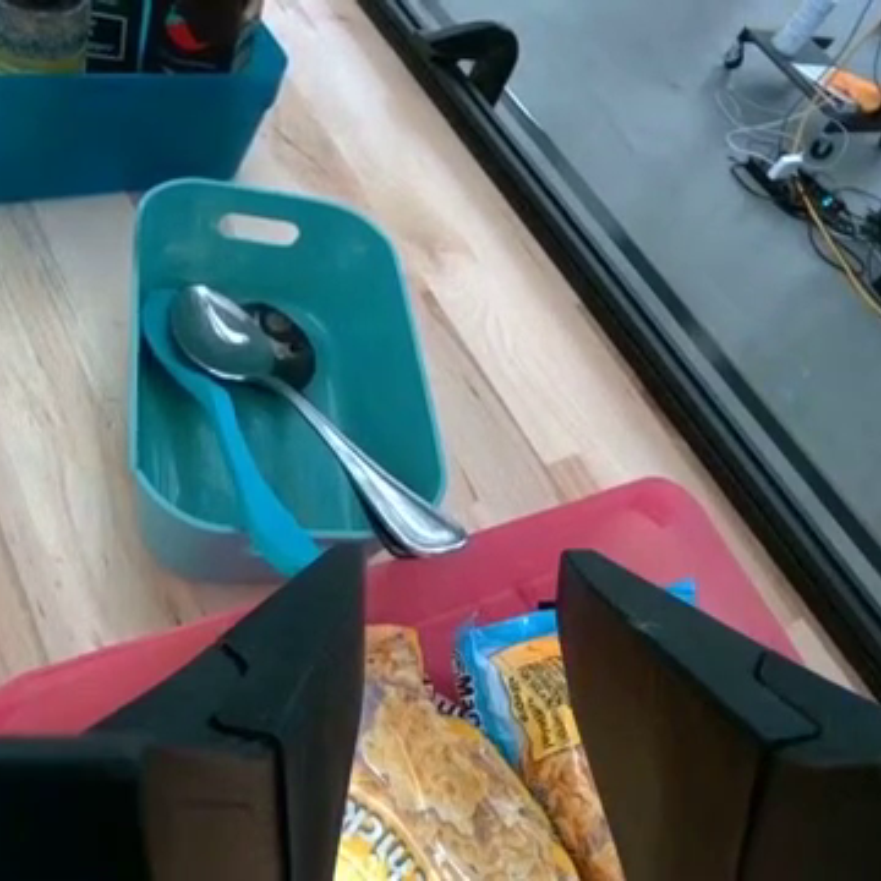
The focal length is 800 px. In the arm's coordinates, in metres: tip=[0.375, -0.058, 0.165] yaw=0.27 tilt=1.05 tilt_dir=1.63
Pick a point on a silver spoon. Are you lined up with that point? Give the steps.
Silver spoon: pixel (221, 338)
Where the gripper would land, going straight down: (228, 838)
Offset right in the image ≈ -0.030 m
Offset up in the image ≈ 0.180 m
Image right, in the arm's axes = (cos(yaw), sin(yaw)) = (cos(0.27), sin(0.27)) = (0.964, 0.267)
Image up, in the arm's axes = (-sin(yaw), cos(yaw)) = (-0.267, 0.964)
Move = offset right · image right + offset up · image up = -0.030 · (0.964, 0.267) + 0.180 · (-0.267, 0.964) = (-0.077, 0.166) m
Target = tip + move = (0.375, -0.058) + (-0.077, 0.166) = (0.298, 0.108) m
Length of the move = √((-0.077)² + 0.166²) = 0.183 m
Lined up (within 0.02 m)? 0.183 ≥ 0.02, so no
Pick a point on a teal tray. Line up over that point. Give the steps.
Teal tray: pixel (329, 277)
Where the gripper would land, going straight down: (228, 838)
Offset right in the image ≈ 0.010 m
Offset up in the image ≈ 0.221 m
Image right, in the arm's axes = (cos(yaw), sin(yaw)) = (cos(0.27), sin(0.27)) = (0.964, 0.267)
Image up, in the arm's axes = (-sin(yaw), cos(yaw)) = (-0.267, 0.964)
Move = offset right · image right + offset up · image up = 0.010 · (0.964, 0.267) + 0.221 · (-0.267, 0.964) = (-0.049, 0.216) m
Target = tip + move = (0.375, -0.058) + (-0.049, 0.216) = (0.326, 0.158) m
Length of the move = √((-0.049)² + 0.216²) = 0.221 m
Lined up before the move (within 0.02 m)? 0.221 ≥ 0.02, so no
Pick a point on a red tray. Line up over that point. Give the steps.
Red tray: pixel (644, 524)
Where the gripper would land, going straight down: (228, 838)
Offset right in the image ≈ 0.133 m
Offset up in the image ≈ 0.106 m
Image right, in the arm's axes = (cos(yaw), sin(yaw)) = (cos(0.27), sin(0.27)) = (0.964, 0.267)
Image up, in the arm's axes = (-sin(yaw), cos(yaw)) = (-0.267, 0.964)
Move = offset right · image right + offset up · image up = 0.133 · (0.964, 0.267) + 0.106 · (-0.267, 0.964) = (0.100, 0.138) m
Target = tip + move = (0.375, -0.058) + (0.100, 0.138) = (0.475, 0.080) m
Length of the move = √(0.100² + 0.138²) = 0.170 m
Lined up before the move (within 0.02 m)? 0.170 ≥ 0.02, so no
